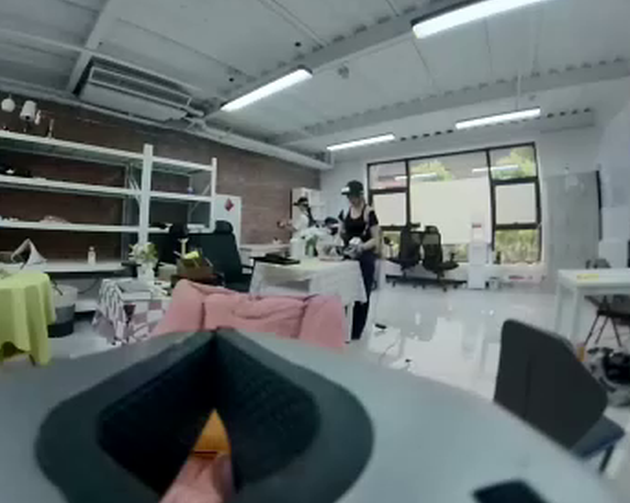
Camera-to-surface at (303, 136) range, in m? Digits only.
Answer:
4.62
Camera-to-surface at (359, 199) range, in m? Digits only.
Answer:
2.74
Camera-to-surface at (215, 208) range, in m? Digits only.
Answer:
3.40
